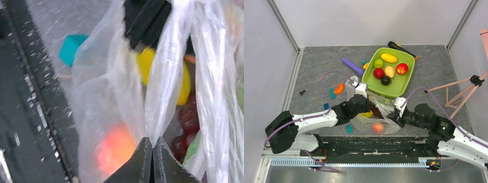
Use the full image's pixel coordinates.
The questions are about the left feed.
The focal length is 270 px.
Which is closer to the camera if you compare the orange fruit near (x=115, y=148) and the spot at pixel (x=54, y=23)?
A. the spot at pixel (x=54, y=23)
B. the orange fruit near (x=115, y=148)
B. the orange fruit near (x=115, y=148)
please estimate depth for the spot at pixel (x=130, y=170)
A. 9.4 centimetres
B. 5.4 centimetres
A. 9.4 centimetres
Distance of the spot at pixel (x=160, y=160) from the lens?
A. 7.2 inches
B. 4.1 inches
B. 4.1 inches
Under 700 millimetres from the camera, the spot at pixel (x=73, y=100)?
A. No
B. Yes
B. Yes
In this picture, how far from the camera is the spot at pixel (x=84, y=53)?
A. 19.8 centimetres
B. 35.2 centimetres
B. 35.2 centimetres
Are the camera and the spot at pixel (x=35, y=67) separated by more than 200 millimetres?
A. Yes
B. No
A. Yes
